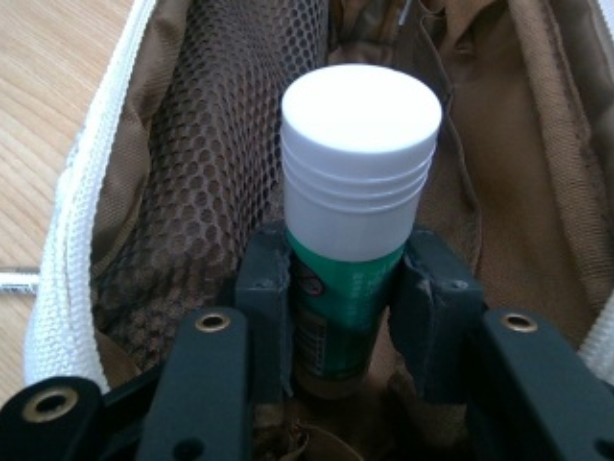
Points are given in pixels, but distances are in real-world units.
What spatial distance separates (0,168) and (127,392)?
0.190 metres

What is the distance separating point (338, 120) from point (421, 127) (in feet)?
0.045

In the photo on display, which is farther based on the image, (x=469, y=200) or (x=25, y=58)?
(x=25, y=58)

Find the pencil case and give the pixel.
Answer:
(73, 289)

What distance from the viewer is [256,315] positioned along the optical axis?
0.075 metres

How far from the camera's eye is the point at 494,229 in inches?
6.84

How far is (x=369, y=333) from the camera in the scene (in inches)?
3.98

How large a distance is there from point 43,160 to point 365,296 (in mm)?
188

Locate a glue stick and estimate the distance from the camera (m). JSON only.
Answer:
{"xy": [352, 210], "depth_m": 0.073}

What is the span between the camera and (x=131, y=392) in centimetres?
6.4

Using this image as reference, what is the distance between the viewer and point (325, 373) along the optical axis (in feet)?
0.372

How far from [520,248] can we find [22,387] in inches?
7.62

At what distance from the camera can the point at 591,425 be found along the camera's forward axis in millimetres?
50

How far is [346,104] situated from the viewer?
0.235ft

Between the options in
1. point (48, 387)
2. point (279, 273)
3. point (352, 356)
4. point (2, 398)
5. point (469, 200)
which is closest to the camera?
point (48, 387)

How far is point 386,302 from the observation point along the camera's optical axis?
9.7 cm

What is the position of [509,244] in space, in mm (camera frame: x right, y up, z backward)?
(81, -6, -166)

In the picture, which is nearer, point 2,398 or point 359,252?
point 359,252

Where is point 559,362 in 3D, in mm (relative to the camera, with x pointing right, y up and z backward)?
(37, -19, -60)
